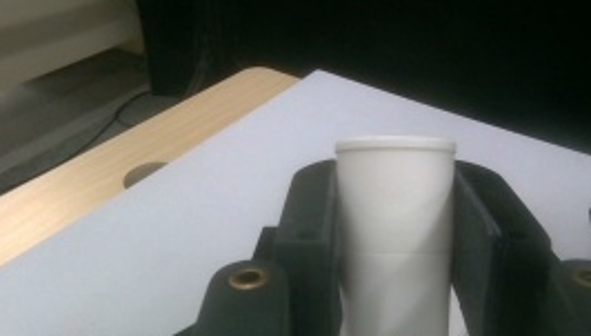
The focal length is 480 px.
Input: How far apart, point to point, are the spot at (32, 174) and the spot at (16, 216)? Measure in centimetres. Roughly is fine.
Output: 127 cm
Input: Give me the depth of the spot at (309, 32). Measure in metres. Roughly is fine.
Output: 1.16 m
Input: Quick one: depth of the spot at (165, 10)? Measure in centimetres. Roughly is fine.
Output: 149 cm
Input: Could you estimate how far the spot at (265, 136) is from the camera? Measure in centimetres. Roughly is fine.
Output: 48 cm
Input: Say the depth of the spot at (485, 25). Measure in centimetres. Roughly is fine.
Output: 84 cm
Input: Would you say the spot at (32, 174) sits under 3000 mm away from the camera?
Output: yep
